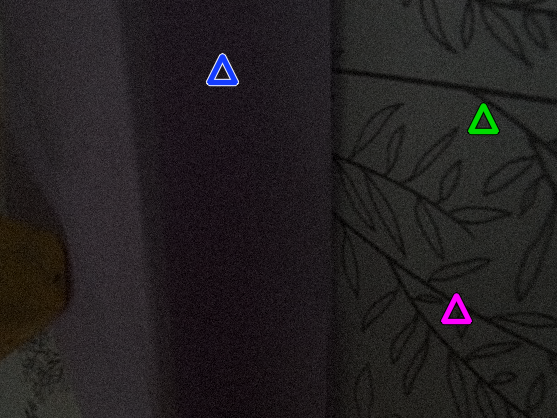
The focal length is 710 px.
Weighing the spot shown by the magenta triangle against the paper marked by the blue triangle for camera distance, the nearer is the spot shown by the magenta triangle.
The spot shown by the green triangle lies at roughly 7 cm from the camera.
